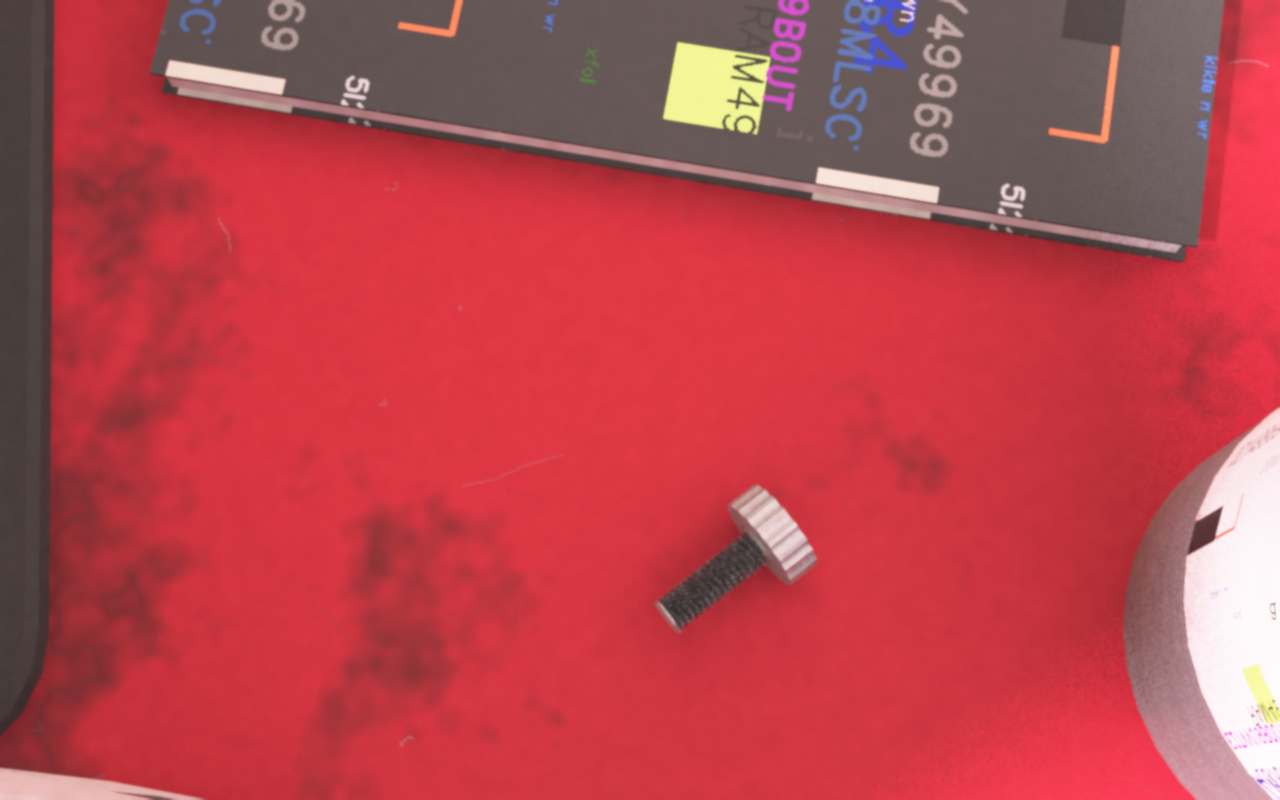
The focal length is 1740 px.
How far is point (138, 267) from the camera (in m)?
0.357
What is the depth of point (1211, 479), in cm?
30.6
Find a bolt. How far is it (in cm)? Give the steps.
Position in the image: (742, 558)
Edges: (665, 618), (791, 519)
Apparent size = sqrt((791 - 665)**2 + (618 - 519)**2) = 160 px
Real size ~ 3.0 cm
Distance = focal length * real size / apparent size = 1740 * 3.0 / 160 = 32.6 cm
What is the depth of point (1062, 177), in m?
0.350
